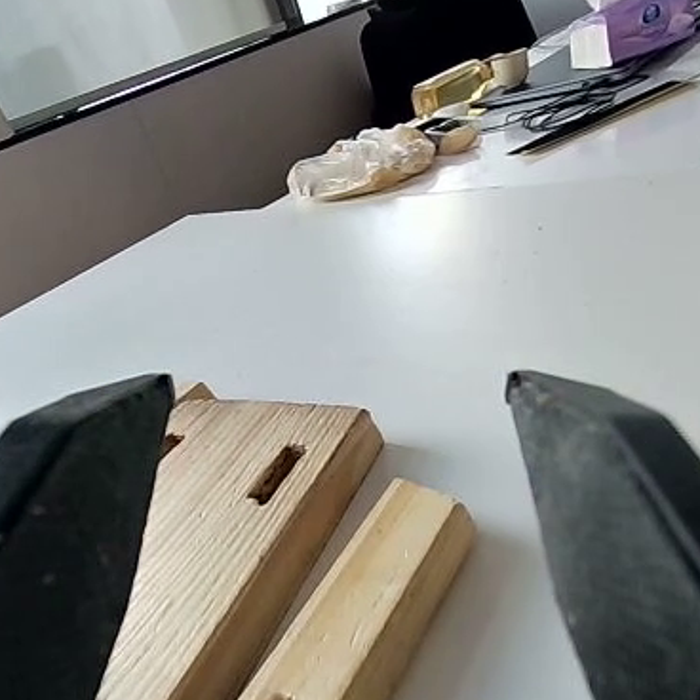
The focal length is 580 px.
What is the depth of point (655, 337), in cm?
29.4
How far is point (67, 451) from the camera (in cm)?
7.2
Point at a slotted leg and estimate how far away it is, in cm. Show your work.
Pixel: (331, 643)
Edges: (294, 620), (394, 690)
Size in pixels = sqrt((394 - 294)^2 + (690 - 620)^2) = 122 px
Physical size ≈ 3.8 cm
Depth = focal length * physical size / size in pixels = 580 * 3.8 / 122 = 18.1 cm
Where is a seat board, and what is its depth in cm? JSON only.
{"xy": [238, 512], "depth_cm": 24.7}
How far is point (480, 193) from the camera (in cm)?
56.6
